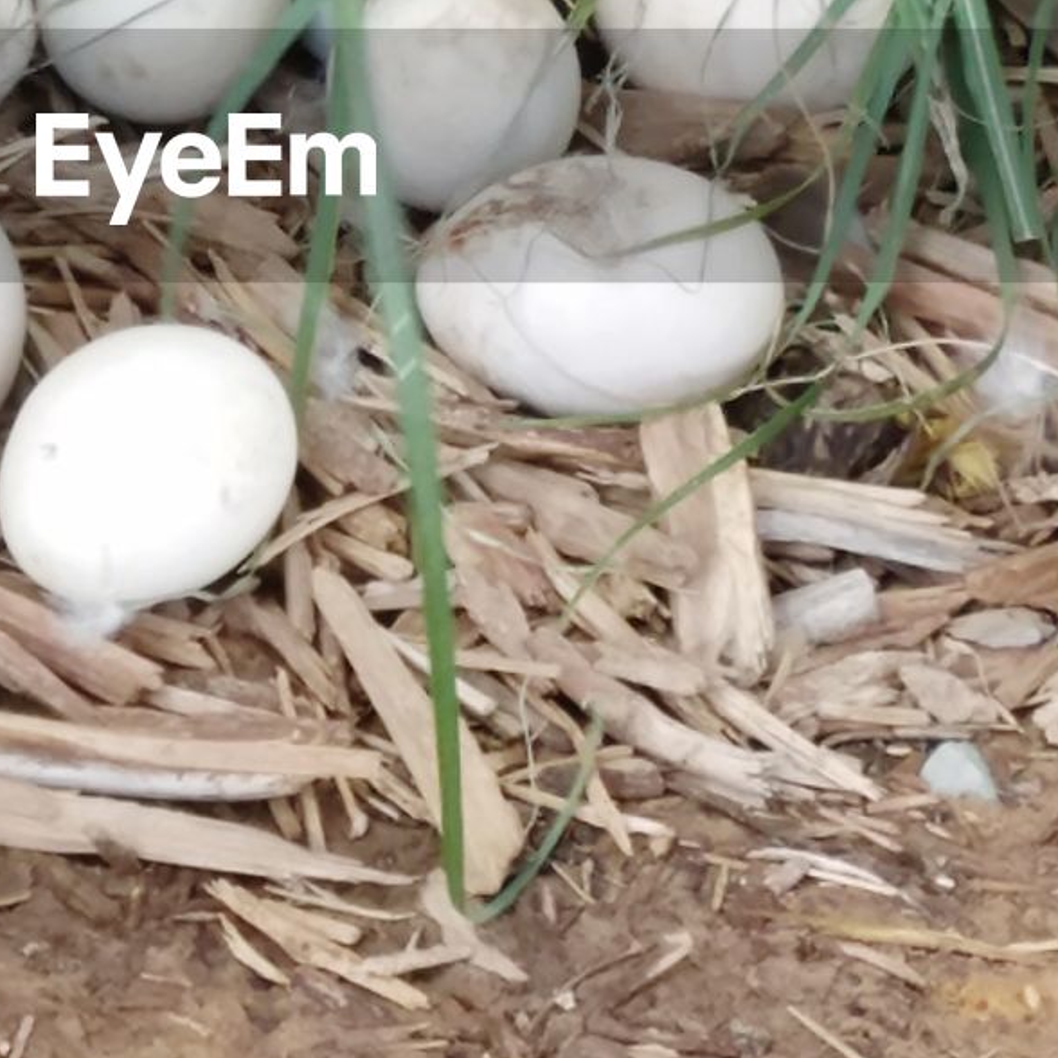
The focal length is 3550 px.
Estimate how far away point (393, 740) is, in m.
0.583
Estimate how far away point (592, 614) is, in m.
0.601
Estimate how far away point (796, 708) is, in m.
0.591
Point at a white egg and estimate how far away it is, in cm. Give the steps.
Pixel: (600, 288)
Endpoints: (416, 279), (785, 294)
Span in pixels = √((785 − 416)² + (294 − 279)²) = 369 px
Real span ≈ 6.4 cm
Depth = focal length × real span / span in pixels = 3550 × 6.4 / 369 = 61.6 cm
